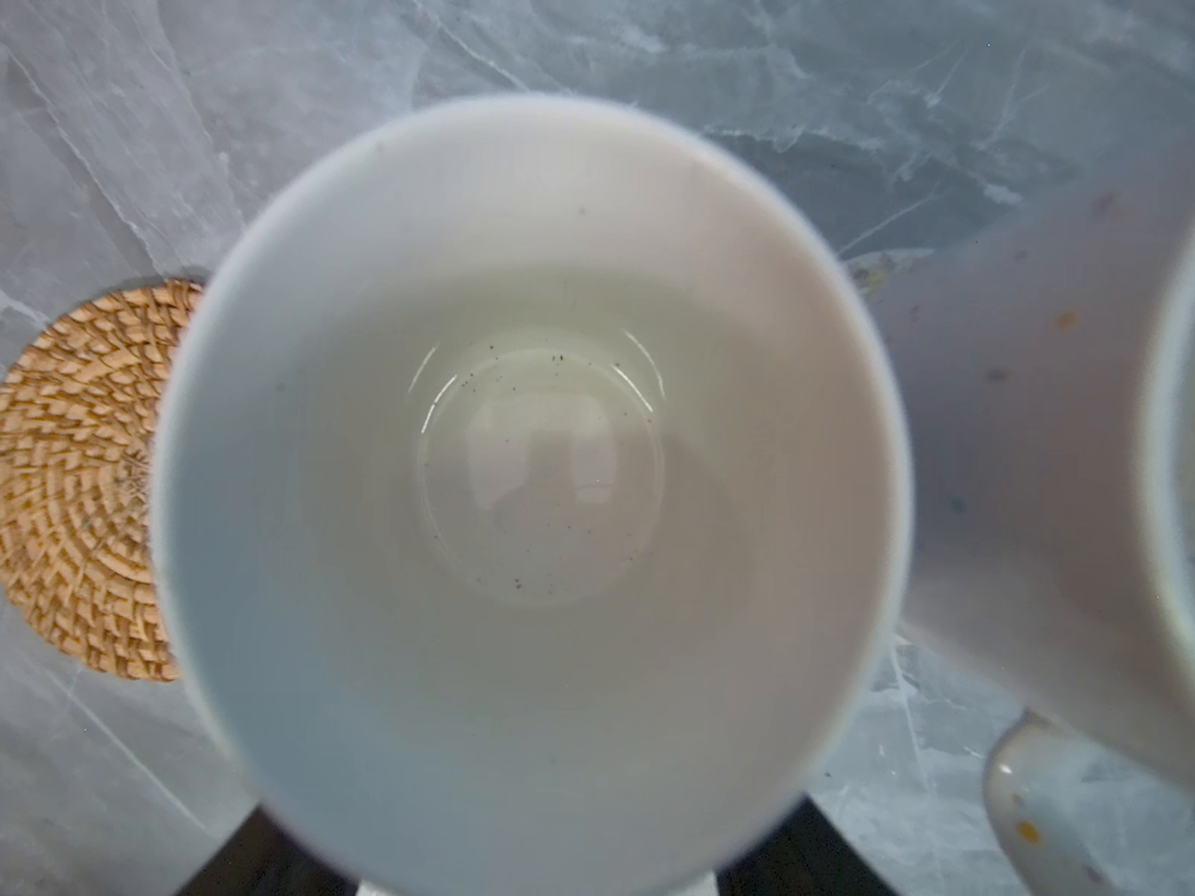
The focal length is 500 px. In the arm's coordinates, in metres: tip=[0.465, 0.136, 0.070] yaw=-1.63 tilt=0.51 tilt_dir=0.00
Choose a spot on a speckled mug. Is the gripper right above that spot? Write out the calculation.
Speckled mug: pixel (1081, 340)
Going straight down, the gripper lands at: (538, 721)
Error right in the image ≈ 0.062 m
Error up in the image ≈ 0.058 m
Image right, in the arm's axes = (cos(yaw), sin(yaw)) = (cos(-1.63), sin(-1.63)) = (-0.059, -0.998)
Image up, in the arm's axes = (-sin(yaw), cos(yaw)) = (0.998, -0.059)
Move = error right × image right + error up × image up = 0.062 × (-0.059, -0.998) + 0.058 × (0.998, -0.059) = (0.054, -0.065) m
Goal = tip + move = (0.465, 0.136) + (0.054, -0.065) = (0.519, 0.071) m
Length of the move = √(0.054² + (-0.065)²) = 0.085 m
Lined up (within 0.02 m)? 0.085 ≥ 0.02, so no
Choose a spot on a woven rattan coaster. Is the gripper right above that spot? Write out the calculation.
Woven rattan coaster: pixel (70, 424)
Going straight down, the gripper lands at: (538, 721)
Error right in the image ≈ -0.136 m
Error up in the image ≈ 0.055 m
Image right, in the arm's axes = (cos(yaw), sin(yaw)) = (cos(-1.63), sin(-1.63)) = (-0.059, -0.998)
Image up, in the arm's axes = (-sin(yaw), cos(yaw)) = (0.998, -0.059)
Move = error right × image right + error up × image up = -0.136 × (-0.059, -0.998) + 0.055 × (0.998, -0.059) = (0.063, 0.132) m
Goal = tip + move = (0.465, 0.136) + (0.063, 0.132) = (0.528, 0.268) m
Length of the move = √(0.063² + 0.132²) = 0.146 m
Lined up (within 0.02 m)? 0.146 ≥ 0.02, so no
